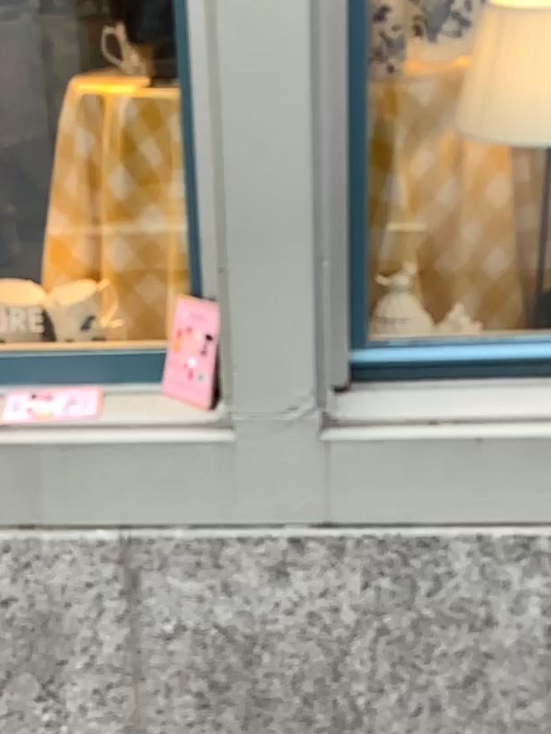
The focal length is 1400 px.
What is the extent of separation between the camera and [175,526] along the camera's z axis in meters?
2.02

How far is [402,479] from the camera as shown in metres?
1.99

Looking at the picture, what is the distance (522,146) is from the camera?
82.3 inches

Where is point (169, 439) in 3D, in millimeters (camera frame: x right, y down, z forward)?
(-153, 104, 1999)

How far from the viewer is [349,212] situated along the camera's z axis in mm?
1941

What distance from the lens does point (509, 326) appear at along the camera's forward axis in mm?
2251

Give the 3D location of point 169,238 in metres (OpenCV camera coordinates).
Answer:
(-0.17, -0.20, 2.23)

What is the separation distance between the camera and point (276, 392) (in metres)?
1.96

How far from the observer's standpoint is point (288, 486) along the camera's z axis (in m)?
2.00

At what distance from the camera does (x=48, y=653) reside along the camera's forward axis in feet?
6.83

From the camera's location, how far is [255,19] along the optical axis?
1.84 metres
